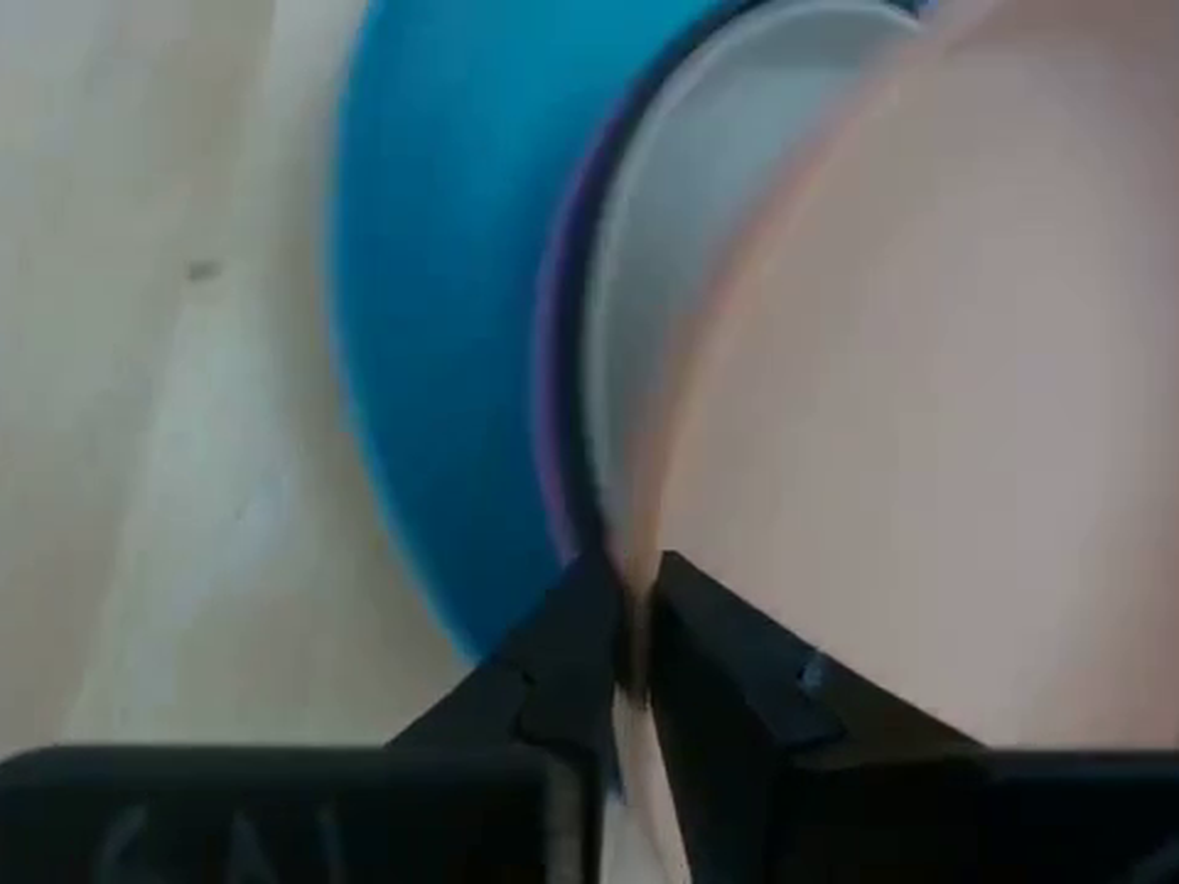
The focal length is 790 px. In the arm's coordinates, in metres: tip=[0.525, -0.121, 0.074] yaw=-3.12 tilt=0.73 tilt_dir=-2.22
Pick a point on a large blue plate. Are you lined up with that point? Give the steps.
Large blue plate: pixel (448, 320)
Where the gripper would land if lowered straight down: (477, 584)
Offset right in the picture ≈ -0.008 m
Offset up in the picture ≈ 0.052 m
Picture right, in the arm's axes = (cos(yaw), sin(yaw)) = (cos(-3.12), sin(-3.12)) = (-1.000, -0.022)
Picture up, in the arm's axes = (-sin(yaw), cos(yaw)) = (0.022, -1.000)
Move = offset right · picture right + offset up · picture up = -0.008 · (-1.000, -0.022) + 0.052 · (0.022, -1.000) = (0.009, -0.052) m
Target = tip + move = (0.525, -0.121) + (0.009, -0.052) = (0.534, -0.173) m
Length of the move = √(0.009² + (-0.052)²) = 0.053 m
Lined up (within 0.02 m)? 0.053 ≥ 0.02, so no
